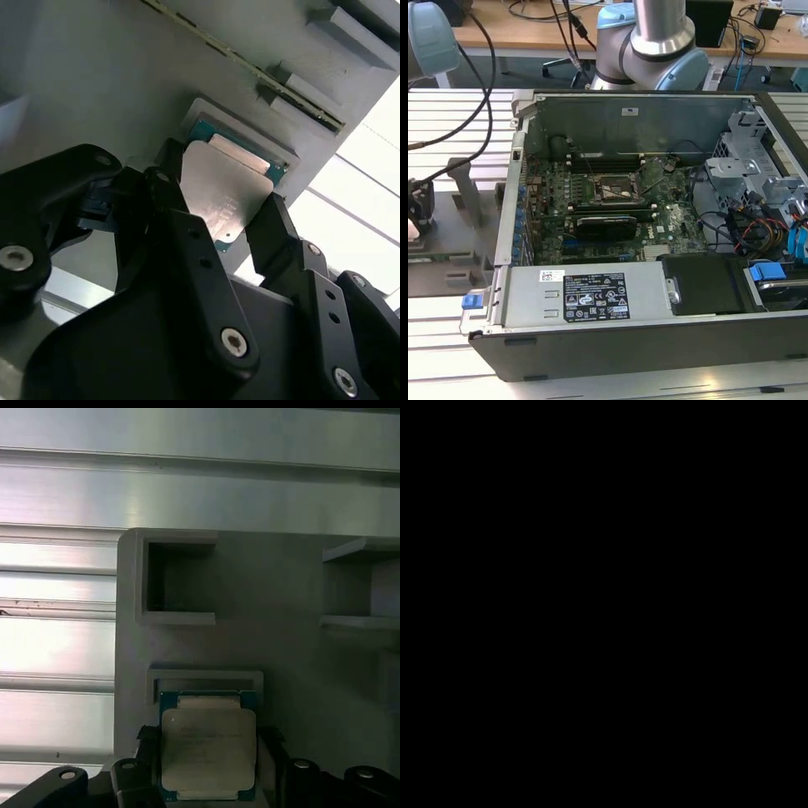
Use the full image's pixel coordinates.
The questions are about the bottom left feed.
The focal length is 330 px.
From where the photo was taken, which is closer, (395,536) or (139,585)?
(139,585)

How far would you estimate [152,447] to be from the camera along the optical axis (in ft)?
0.57

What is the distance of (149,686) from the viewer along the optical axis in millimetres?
159

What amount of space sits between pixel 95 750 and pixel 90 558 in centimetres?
10.4

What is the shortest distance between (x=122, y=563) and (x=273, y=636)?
8.8 centimetres

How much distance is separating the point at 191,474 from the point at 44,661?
0.13m

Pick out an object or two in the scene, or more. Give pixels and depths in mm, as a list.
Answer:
- grey tray [297,683]: 176 mm

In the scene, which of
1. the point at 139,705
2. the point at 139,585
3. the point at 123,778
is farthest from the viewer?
the point at 139,705

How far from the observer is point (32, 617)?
17.2cm

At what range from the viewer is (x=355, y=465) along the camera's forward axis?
182 millimetres

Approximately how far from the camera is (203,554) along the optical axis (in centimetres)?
16.4

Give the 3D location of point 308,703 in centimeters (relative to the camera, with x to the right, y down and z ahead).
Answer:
(5.8, 5.1, 17.7)

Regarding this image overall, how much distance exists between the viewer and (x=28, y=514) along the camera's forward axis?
0.17m

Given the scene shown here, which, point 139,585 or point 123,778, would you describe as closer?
point 123,778

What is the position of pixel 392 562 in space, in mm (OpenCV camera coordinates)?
(92, -22, 160)

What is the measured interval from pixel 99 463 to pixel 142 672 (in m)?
0.11

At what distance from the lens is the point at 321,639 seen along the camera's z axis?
0.578ft

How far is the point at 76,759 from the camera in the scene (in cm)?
17.6
